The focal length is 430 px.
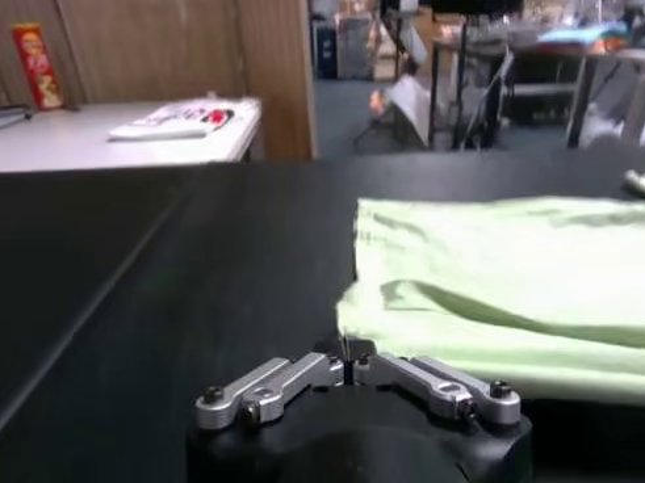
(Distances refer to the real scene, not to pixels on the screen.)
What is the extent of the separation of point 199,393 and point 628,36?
80.62 inches

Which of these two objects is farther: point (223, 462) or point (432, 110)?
point (432, 110)

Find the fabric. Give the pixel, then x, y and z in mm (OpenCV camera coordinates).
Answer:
(564,263), at (208, 19, 367)

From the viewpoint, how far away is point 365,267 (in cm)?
37.6

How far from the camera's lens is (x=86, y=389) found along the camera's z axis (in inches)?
10.94

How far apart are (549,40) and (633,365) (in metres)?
1.988

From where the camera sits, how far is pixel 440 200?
1.683 ft

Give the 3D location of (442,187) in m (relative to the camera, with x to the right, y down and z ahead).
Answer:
(0.152, -0.069, 0.544)

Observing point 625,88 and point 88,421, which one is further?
point 625,88

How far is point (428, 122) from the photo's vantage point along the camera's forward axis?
3.301 metres

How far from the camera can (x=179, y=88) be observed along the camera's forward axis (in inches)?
54.56

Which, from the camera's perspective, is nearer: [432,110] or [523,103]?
[432,110]

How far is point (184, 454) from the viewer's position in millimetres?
234

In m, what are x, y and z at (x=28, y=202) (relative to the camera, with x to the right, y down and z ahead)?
(-0.390, -0.051, 0.571)

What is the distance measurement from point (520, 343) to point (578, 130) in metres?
2.488

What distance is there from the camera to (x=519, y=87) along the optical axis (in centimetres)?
377.4

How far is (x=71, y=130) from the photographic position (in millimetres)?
938

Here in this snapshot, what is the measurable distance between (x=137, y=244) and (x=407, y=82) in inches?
127.66
